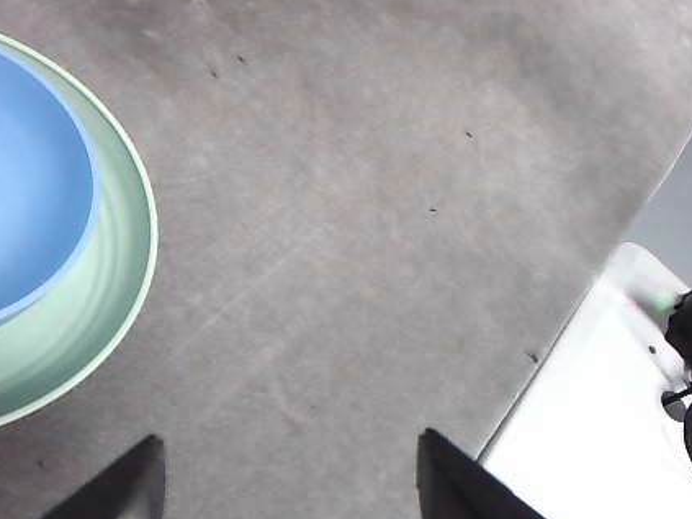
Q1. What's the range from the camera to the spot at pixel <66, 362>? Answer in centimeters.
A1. The spot at pixel <66, 362> sits about 28.6 centimeters away.

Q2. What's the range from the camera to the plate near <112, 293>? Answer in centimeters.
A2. The plate near <112, 293> sits about 30.7 centimeters away.

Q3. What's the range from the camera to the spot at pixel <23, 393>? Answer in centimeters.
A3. The spot at pixel <23, 393> sits about 27.3 centimeters away.

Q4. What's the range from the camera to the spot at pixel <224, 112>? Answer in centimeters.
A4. The spot at pixel <224, 112> sits about 42.1 centimeters away.

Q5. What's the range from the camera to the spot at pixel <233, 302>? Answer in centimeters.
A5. The spot at pixel <233, 302> sits about 36.7 centimeters away.

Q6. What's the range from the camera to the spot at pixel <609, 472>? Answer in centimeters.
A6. The spot at pixel <609, 472> sits about 43.0 centimeters away.

